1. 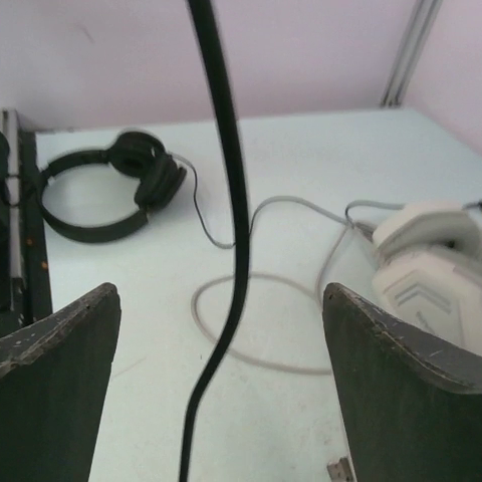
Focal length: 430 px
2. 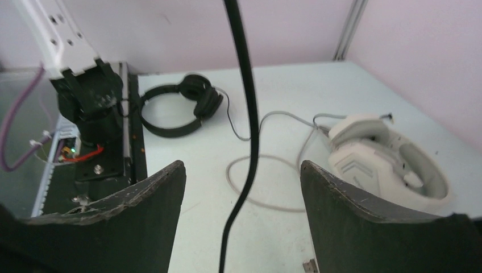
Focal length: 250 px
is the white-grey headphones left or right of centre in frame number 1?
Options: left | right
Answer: right
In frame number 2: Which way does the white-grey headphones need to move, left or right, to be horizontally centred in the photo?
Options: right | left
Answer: left
